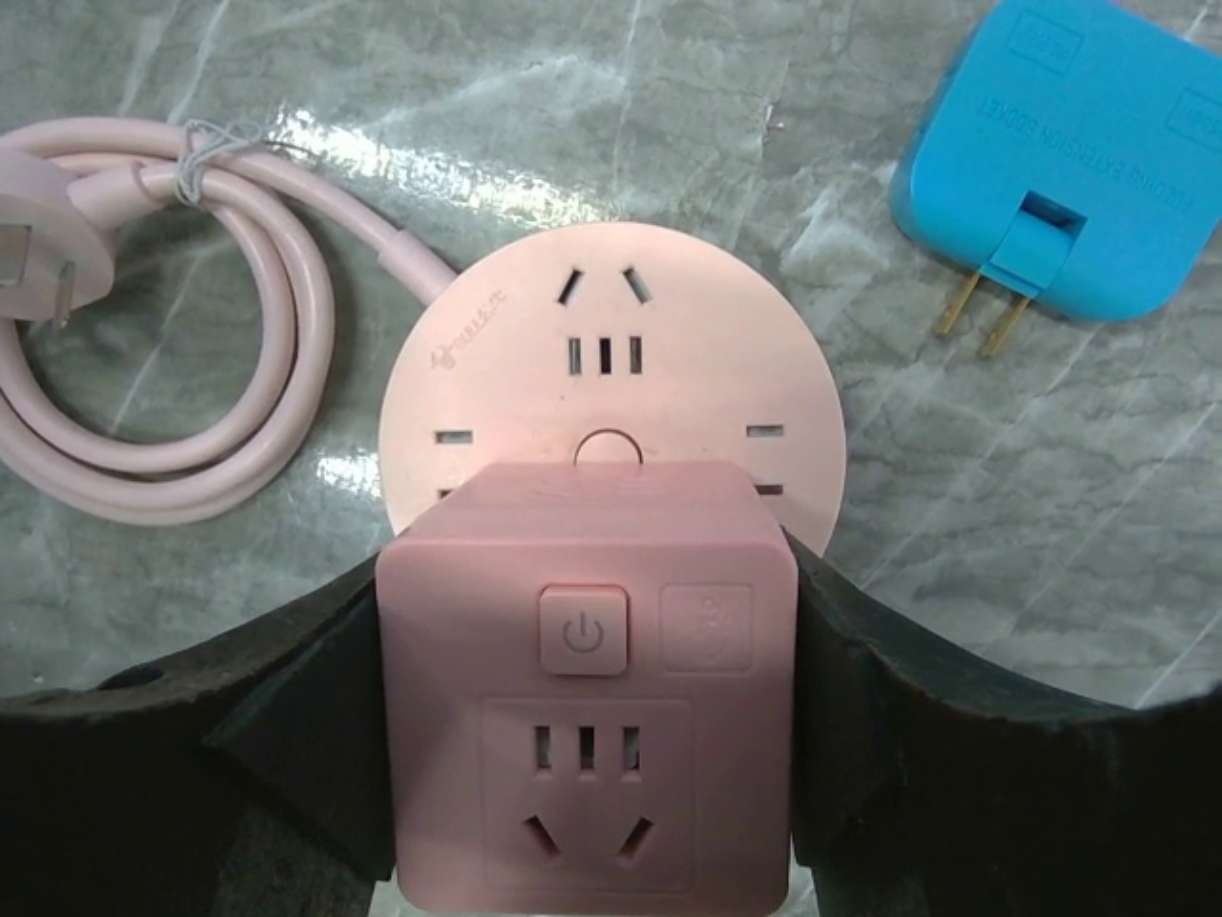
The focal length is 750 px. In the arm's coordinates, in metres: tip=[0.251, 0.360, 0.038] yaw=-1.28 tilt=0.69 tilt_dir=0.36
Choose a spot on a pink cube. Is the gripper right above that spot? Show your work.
Pink cube: at (585, 574)
Spot straight below the gripper: (598, 547)
Error right in the image ~ 0.003 m
Error up in the image ~ 0.011 m (measured in the arm's xy plane; from this camera angle, the point appears below the landing spot)
Image right, in the arm's axes = (cos(yaw), sin(yaw)) = (cos(-1.28), sin(-1.28)) = (0.287, -0.958)
Image up, in the arm's axes = (-sin(yaw), cos(yaw)) = (0.958, 0.287)
Move = error right * image right + error up * image up = 0.003 * (0.287, -0.958) + 0.011 * (0.958, 0.287) = (0.011, 0.000) m
Target = tip + move = (0.251, 0.360) + (0.011, 0.000) = (0.262, 0.360) m
Length of the move = sqrt(0.011**2 + 0.000**2) = 0.011 m
Lined up (within 0.02 m)? 0.011 < 0.02, so yes
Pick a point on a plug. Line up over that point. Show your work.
Plug: at (1070, 163)
Spot straight below the gripper: (598, 547)
Error right in the image ~ 0.098 m
Error up in the image ~ 0.077 m
Image right, in the arm's axes = (cos(yaw), sin(yaw)) = (cos(-1.28), sin(-1.28)) = (0.287, -0.958)
Image up, in the arm's axes = (-sin(yaw), cos(yaw)) = (0.958, 0.287)
Move = error right * image right + error up * image up = 0.098 * (0.287, -0.958) + 0.077 * (0.958, 0.287) = (0.102, -0.072) m
Target = tip + move = (0.251, 0.360) + (0.102, -0.072) = (0.353, 0.288) m
Length of the move = sqrt(0.102**2 + (-0.072)**2) = 0.125 m
Lined up before the move (within 0.02 m)? 0.125 >= 0.02, so no
